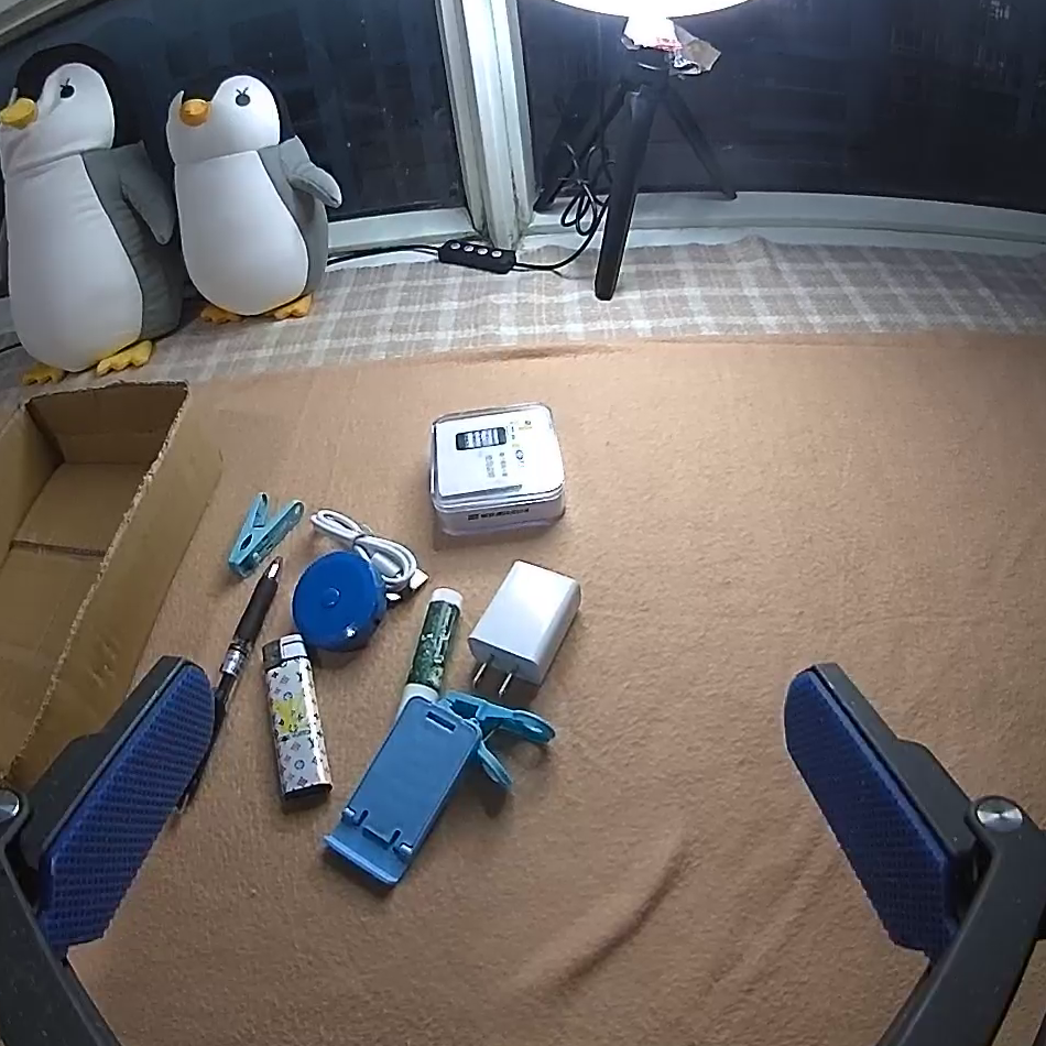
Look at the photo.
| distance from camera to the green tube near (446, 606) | 318 millimetres |
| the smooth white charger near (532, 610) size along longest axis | 52 millimetres |
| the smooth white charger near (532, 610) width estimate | 37 millimetres |
